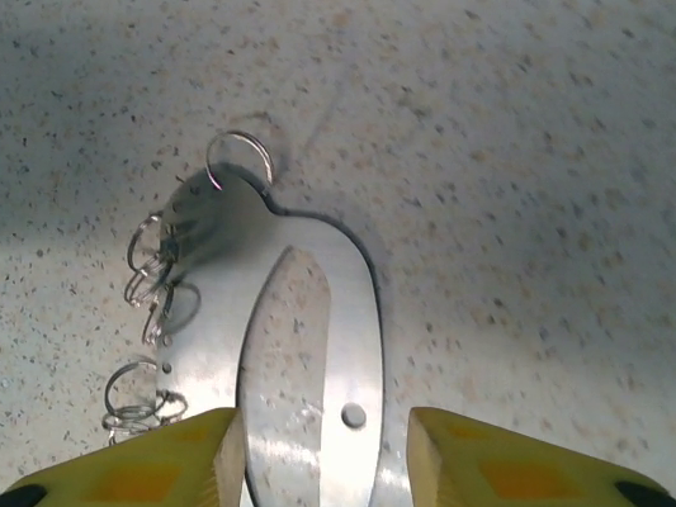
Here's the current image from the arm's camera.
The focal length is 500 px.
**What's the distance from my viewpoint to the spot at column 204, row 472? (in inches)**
The camera is 2.6 inches from the spot at column 204, row 472.

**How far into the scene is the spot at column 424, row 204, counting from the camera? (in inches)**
It's 5.9 inches away.

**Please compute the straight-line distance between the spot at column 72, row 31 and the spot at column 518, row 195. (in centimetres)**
Best guess: 18.2 centimetres.

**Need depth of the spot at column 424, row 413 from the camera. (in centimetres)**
Its depth is about 8.7 centimetres.

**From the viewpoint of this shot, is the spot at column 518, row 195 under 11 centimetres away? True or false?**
false

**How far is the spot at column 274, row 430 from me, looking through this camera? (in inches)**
It's 6.6 inches away.

